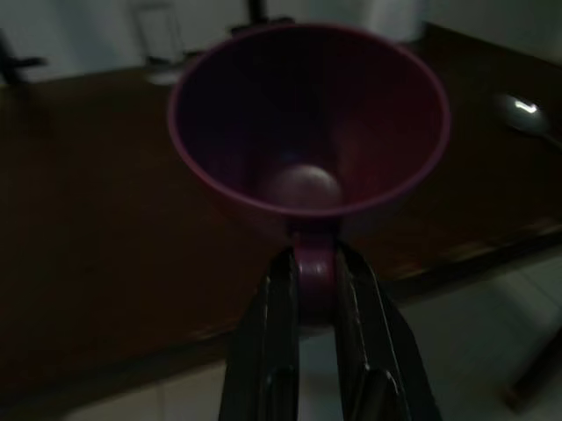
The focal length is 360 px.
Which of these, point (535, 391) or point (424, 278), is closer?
point (424, 278)

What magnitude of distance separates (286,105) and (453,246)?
0.181 metres

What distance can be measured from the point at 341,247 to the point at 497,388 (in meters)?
0.938

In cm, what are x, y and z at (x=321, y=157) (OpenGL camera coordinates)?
(1.7, 2.4, -16.4)

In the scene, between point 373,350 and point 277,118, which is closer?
point 373,350

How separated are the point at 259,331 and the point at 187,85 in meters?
0.077

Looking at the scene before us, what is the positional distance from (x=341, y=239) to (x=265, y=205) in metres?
0.029

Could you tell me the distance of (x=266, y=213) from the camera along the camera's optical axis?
9.0 centimetres

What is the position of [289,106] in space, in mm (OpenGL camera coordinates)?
(2, 44, -150)

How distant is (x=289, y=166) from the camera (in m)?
0.164

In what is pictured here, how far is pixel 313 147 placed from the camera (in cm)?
16.2

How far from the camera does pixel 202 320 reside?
0.234 m

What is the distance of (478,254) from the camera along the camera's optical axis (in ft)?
0.835

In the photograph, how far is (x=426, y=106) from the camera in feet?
0.353

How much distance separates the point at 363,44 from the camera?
0.123 meters

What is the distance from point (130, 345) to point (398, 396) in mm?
206

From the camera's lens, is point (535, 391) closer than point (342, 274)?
No

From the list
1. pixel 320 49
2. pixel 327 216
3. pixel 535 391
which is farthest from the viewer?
pixel 535 391

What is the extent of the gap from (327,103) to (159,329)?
0.585 feet

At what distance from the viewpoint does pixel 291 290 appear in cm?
8.4

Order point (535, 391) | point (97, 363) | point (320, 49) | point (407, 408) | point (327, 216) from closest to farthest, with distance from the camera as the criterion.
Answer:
point (407, 408), point (327, 216), point (320, 49), point (97, 363), point (535, 391)

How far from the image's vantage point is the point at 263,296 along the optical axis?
0.083 metres

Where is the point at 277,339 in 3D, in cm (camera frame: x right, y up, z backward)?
(-0.1, -2.6, -7.2)
